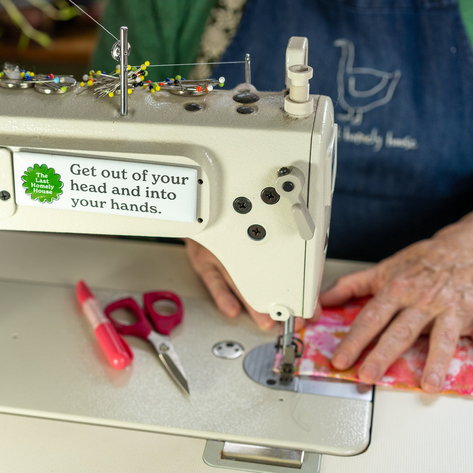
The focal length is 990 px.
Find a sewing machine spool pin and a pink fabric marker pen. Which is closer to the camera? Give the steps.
Sewing machine spool pin: pixel (124, 67), depth ≈ 72.0 cm
Pink fabric marker pen: pixel (104, 329), depth ≈ 85.6 cm
Comparison: 72.0 < 85.6
Closer to the camera: sewing machine spool pin
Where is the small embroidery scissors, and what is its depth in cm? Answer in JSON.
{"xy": [159, 326], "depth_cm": 86.9}
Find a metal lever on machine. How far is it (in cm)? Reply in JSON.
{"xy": [296, 199], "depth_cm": 71.6}
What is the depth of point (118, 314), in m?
0.90
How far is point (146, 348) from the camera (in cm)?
86.0
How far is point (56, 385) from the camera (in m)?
0.82
